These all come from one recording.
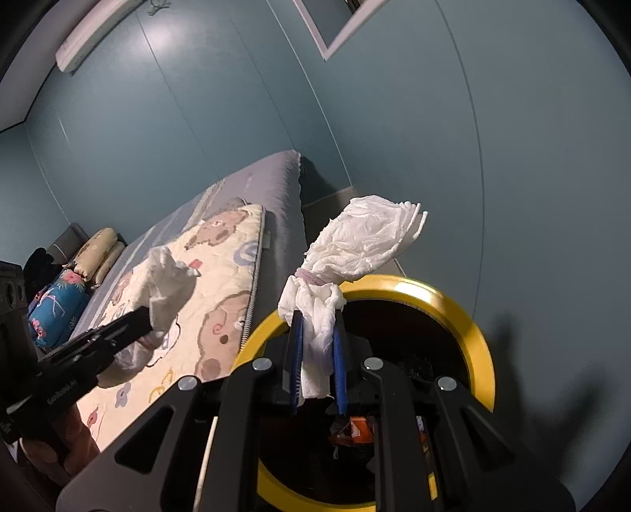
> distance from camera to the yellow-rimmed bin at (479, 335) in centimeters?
About 17.4 centimetres.
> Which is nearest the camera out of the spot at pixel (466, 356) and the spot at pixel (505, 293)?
The spot at pixel (466, 356).
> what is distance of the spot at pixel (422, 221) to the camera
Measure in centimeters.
About 14.1 centimetres.
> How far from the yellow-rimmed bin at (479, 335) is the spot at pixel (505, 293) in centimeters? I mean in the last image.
About 11.7 centimetres.
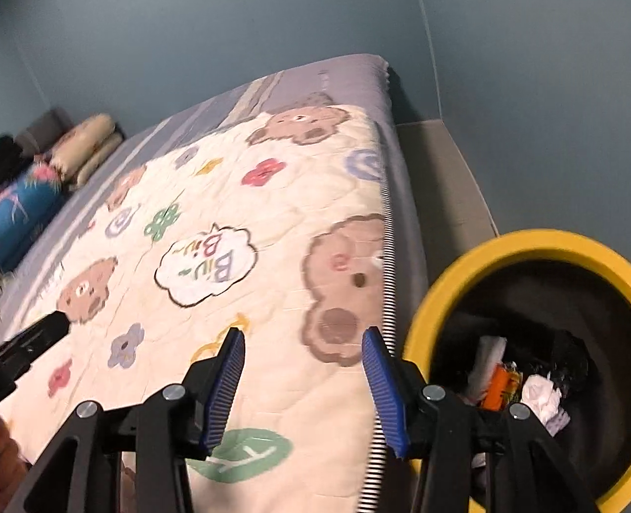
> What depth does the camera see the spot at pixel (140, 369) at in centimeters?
About 31.9 centimetres.
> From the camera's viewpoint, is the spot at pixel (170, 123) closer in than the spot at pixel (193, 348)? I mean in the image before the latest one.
No.
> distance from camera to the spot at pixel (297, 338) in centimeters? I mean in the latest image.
About 27.9 centimetres.
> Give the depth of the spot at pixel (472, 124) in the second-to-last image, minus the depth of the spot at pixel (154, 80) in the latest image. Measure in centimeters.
-130.1 centimetres.
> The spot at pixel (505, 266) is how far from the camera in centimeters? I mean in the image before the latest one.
About 22.5 centimetres.
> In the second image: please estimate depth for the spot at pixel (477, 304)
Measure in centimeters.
About 25.5 centimetres.
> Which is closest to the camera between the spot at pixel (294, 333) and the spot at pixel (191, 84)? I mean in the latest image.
The spot at pixel (294, 333).
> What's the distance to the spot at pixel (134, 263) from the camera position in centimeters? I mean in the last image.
About 49.4 centimetres.
